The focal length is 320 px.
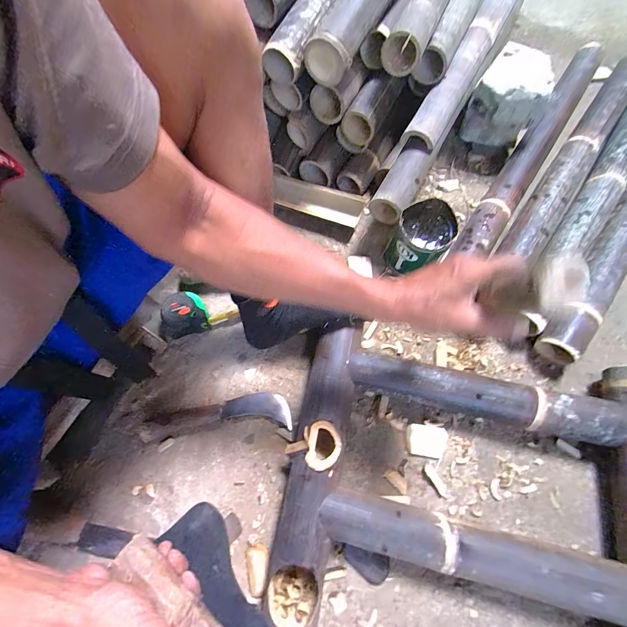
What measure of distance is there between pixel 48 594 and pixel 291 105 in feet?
2.359

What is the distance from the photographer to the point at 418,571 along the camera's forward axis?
0.450 m

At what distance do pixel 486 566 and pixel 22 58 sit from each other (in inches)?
23.91

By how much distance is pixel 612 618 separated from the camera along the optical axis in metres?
0.374

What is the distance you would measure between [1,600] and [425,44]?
2.833ft

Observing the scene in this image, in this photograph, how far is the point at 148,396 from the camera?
554mm

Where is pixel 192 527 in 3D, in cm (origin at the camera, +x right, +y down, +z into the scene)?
(-16.6, 29.4, 43.9)

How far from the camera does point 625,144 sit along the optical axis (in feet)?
2.041

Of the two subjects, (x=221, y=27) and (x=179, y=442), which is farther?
(x=179, y=442)

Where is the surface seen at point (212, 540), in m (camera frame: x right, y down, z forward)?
(-0.136, 0.305, 0.431)

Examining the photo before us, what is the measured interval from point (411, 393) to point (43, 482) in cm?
57.5

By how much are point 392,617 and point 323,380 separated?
32.4cm

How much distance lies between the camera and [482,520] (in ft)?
1.534

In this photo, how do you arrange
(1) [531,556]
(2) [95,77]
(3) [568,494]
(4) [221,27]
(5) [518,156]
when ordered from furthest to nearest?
1. (5) [518,156]
2. (3) [568,494]
3. (1) [531,556]
4. (4) [221,27]
5. (2) [95,77]

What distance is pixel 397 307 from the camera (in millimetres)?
334

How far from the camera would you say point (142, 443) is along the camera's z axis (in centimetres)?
52.2

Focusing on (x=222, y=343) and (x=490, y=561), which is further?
(x=222, y=343)

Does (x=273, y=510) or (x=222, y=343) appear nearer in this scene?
(x=273, y=510)

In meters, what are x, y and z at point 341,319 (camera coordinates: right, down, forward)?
(0.044, 0.010, 0.505)

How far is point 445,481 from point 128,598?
1.378 ft

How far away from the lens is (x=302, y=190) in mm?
672

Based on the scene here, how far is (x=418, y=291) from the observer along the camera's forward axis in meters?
0.334

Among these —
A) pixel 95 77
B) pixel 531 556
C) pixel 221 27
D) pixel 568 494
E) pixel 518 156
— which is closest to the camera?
pixel 95 77
